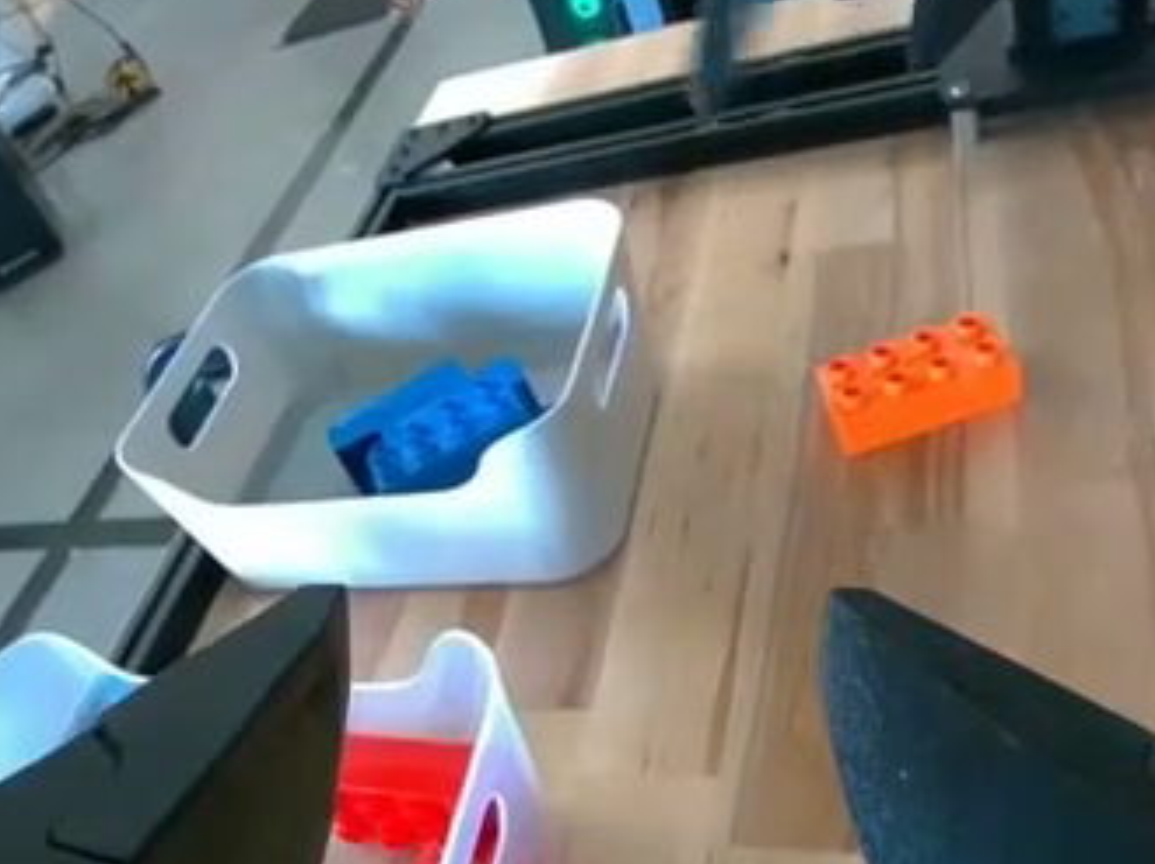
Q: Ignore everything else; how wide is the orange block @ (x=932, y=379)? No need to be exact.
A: 4 cm
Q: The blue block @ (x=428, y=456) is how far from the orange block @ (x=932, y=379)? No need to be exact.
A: 19 cm
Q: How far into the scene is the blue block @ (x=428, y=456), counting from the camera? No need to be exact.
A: 44 cm
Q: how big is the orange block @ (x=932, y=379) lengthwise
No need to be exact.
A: 6 cm
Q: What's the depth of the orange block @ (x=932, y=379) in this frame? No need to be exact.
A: 39 cm
